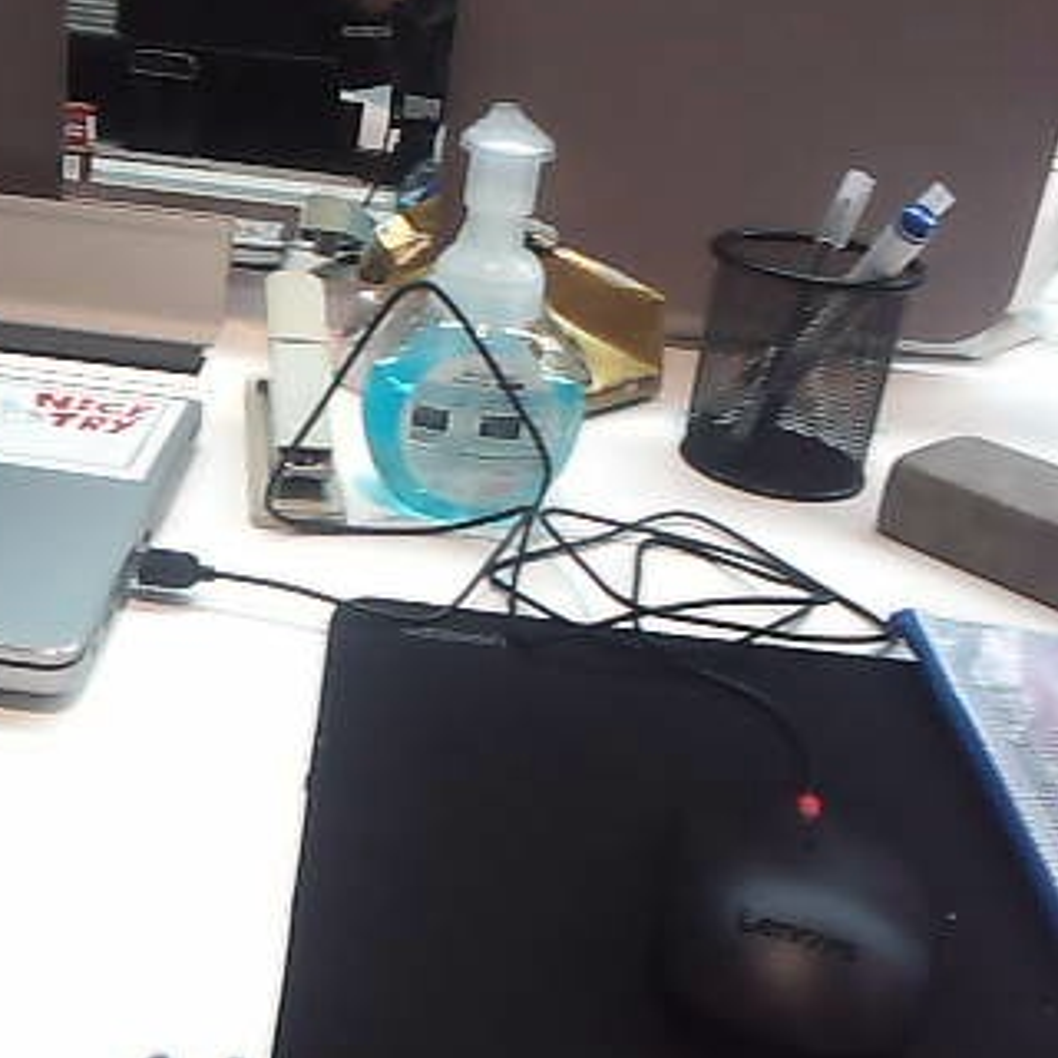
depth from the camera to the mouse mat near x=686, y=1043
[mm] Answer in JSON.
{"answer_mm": 345}
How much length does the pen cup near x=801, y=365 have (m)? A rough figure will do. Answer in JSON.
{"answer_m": 0.12}
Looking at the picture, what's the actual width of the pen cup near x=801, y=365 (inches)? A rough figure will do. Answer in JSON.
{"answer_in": 3}
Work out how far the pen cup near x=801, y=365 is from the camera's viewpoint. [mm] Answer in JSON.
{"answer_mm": 658}
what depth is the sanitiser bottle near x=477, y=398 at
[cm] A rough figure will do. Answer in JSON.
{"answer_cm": 58}
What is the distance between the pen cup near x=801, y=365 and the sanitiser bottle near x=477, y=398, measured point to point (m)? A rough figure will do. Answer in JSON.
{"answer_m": 0.17}
